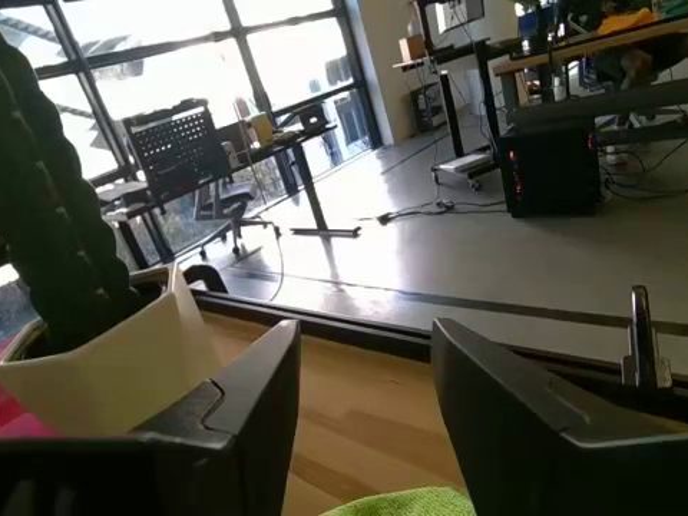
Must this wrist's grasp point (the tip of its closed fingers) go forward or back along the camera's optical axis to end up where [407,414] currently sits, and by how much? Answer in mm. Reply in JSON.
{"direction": "forward", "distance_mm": 236}

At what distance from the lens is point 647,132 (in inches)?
117.74

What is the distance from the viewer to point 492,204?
129.78 inches

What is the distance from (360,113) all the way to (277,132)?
2562 millimetres

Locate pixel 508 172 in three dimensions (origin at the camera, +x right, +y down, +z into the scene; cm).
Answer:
(103.4, -53.9, 298.4)

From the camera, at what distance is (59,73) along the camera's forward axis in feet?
11.088

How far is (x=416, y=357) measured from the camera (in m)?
0.400

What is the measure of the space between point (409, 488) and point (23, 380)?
25.4 cm

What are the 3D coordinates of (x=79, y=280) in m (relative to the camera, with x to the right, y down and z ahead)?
(-0.179, 0.015, 0.307)

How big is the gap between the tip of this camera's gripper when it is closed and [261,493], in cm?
4.7

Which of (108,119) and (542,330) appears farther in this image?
(108,119)

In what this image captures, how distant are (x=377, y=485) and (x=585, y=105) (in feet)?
9.783

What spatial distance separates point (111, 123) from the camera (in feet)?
11.973

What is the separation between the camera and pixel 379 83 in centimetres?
532.2

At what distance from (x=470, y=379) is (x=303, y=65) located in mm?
5290

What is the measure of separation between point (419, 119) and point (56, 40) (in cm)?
386.5

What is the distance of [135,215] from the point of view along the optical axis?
2.486 m

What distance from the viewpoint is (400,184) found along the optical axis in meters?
4.337

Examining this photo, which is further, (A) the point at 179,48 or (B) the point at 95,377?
(A) the point at 179,48

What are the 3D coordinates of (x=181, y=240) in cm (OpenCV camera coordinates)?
(-141.9, -15.5, 400.5)

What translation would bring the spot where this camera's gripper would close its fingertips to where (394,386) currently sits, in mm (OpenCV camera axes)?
(34, 85, 268)

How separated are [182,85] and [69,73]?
0.907m

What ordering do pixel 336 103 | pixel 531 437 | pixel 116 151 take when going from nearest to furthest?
pixel 531 437, pixel 116 151, pixel 336 103

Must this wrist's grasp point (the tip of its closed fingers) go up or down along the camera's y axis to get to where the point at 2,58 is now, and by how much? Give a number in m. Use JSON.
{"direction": "up", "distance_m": 0.146}

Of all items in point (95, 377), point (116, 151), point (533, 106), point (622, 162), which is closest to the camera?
point (95, 377)

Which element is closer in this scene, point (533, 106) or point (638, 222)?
point (638, 222)

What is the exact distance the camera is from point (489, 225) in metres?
2.970
